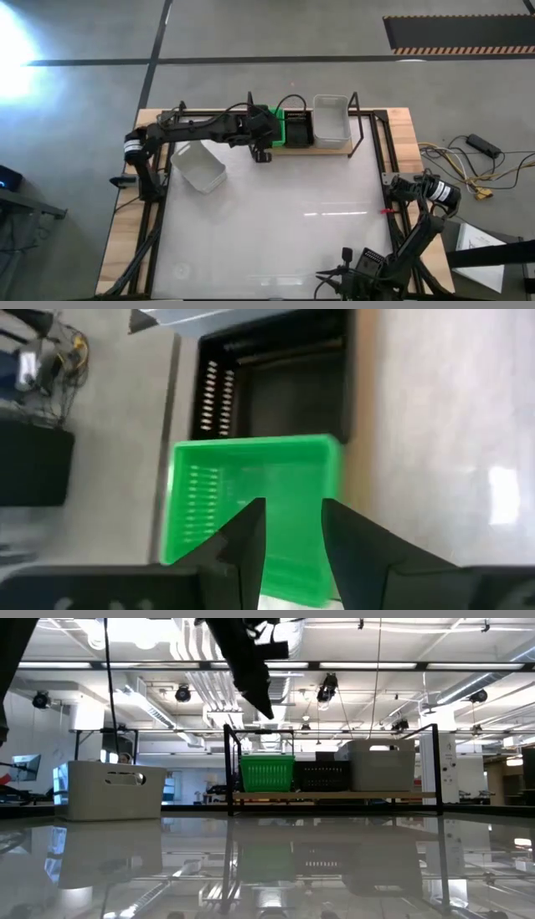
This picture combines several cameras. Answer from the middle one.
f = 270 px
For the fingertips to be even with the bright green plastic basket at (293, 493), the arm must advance 17.3 centimetres.
